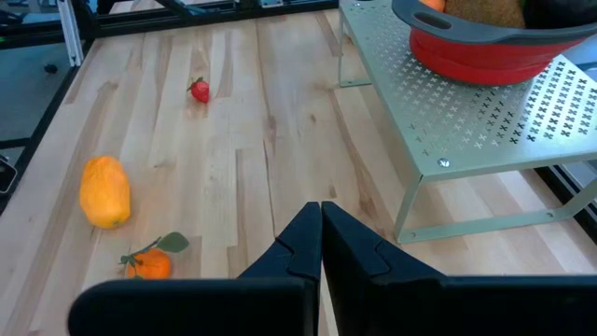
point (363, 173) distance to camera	41.9 centimetres
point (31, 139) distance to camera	49.0 centimetres
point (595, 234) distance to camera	34.6 centimetres
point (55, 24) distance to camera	68.6 centimetres
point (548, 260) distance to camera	33.3 centimetres
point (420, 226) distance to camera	36.7 centimetres
